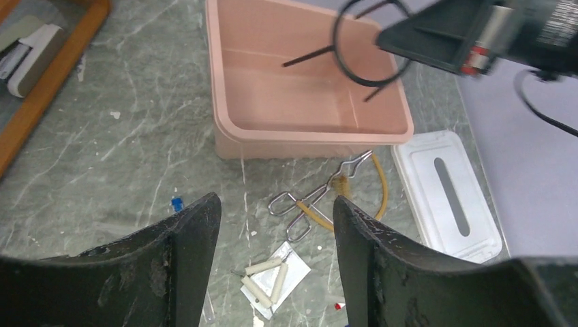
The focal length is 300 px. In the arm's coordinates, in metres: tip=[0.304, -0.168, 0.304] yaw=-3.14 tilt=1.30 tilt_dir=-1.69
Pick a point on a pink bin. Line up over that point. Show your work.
Pink bin: at (294, 112)
Going straight down, the gripper lands at: (194, 250)
Offset right in the image ≈ 0.141 m
Offset up in the image ≈ 0.248 m
Image right, in the arm's axes = (cos(yaw), sin(yaw)) = (cos(-3.14), sin(-3.14)) = (-1.000, -0.002)
Image up, in the arm's axes = (-sin(yaw), cos(yaw)) = (0.002, -1.000)
Move = offset right × image right + offset up × image up = 0.141 × (-1.000, -0.002) + 0.248 × (0.002, -1.000) = (-0.141, -0.248) m
New position = tip + move = (0.304, -0.168) + (-0.141, -0.248) = (0.163, -0.416) m
Distance to move = √((-0.141)² + (-0.248)²) = 0.285 m
Lined up already (within 0.02 m)? 0.285 ≥ 0.02, so no
